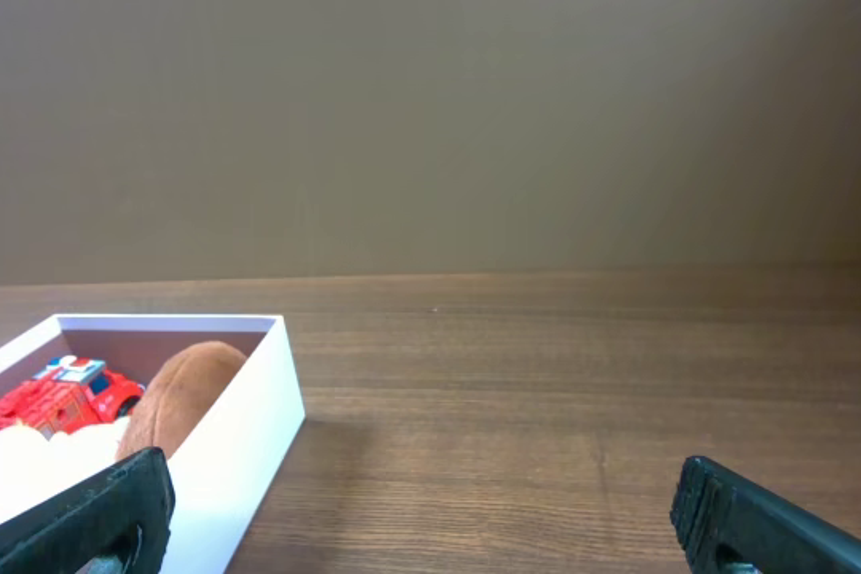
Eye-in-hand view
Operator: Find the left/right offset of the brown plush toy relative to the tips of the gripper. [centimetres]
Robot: left 14.6
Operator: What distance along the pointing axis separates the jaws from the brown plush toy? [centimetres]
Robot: 18.4
